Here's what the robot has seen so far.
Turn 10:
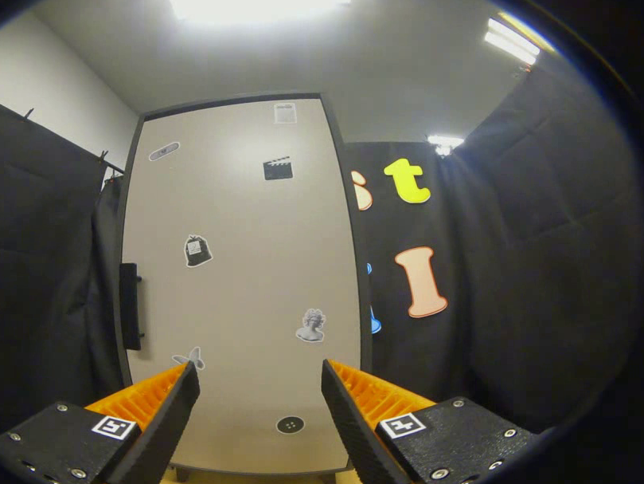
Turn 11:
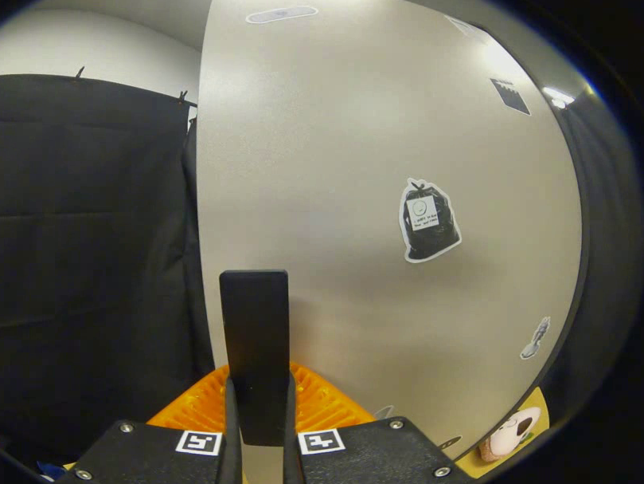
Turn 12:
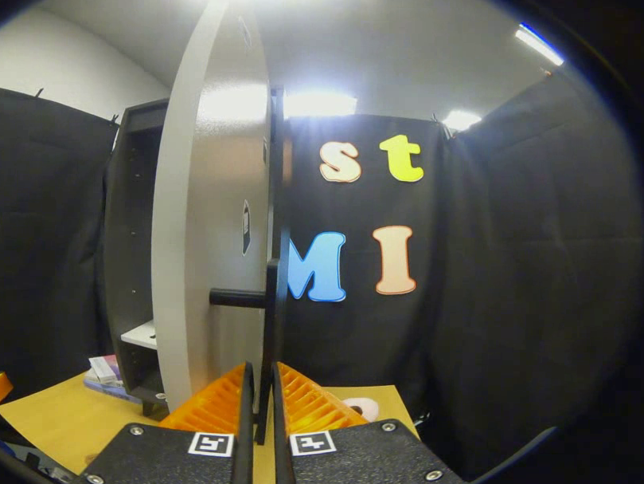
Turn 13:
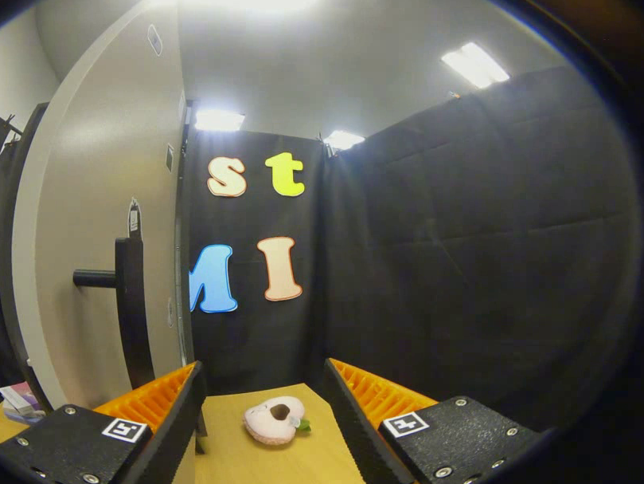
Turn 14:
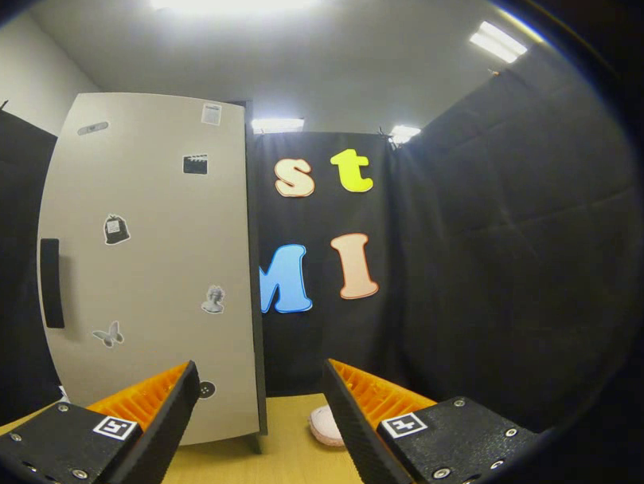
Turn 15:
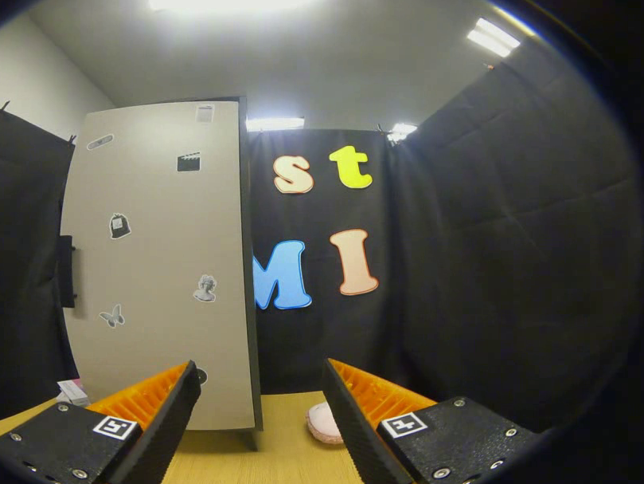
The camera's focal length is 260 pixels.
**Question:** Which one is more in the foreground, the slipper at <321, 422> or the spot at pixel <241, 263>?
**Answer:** The spot at pixel <241, 263>.

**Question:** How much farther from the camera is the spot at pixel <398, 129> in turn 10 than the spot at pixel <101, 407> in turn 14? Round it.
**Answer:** 96 inches.

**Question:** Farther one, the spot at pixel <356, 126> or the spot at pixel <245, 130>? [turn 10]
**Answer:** The spot at pixel <356, 126>.

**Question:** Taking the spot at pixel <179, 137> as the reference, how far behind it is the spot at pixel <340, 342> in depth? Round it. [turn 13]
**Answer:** 24 inches.

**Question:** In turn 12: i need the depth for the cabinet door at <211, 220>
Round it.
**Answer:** 5 inches.

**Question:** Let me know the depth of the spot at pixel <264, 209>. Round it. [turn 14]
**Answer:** 40 inches.

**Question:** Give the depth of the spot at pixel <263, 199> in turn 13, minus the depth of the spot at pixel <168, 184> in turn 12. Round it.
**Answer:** 38 inches.

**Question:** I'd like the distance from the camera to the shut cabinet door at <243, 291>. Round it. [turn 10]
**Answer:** 13 inches.

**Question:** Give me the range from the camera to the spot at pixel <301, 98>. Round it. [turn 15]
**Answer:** 88 inches.

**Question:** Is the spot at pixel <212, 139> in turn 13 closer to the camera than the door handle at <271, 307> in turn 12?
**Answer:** No.

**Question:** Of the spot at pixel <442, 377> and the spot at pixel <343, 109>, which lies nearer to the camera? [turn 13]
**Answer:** The spot at pixel <442, 377>.

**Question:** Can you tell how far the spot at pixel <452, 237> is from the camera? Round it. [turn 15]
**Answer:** 33 inches.

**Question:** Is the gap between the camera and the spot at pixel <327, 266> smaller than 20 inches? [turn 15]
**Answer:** No.

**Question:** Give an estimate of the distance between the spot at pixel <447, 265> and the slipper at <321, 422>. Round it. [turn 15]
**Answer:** 27 inches.

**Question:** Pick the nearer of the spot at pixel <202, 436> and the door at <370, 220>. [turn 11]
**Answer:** The spot at pixel <202, 436>.

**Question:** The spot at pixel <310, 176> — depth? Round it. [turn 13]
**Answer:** 48 inches.

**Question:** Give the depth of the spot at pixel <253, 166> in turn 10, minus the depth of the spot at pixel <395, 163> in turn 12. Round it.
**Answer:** -27 inches.

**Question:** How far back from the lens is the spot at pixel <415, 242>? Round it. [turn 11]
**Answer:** 6 inches.

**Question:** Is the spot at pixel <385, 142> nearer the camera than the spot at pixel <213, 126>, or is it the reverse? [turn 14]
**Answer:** The spot at pixel <213, 126>.

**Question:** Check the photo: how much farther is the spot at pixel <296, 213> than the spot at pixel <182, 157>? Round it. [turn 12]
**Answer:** 36 inches.

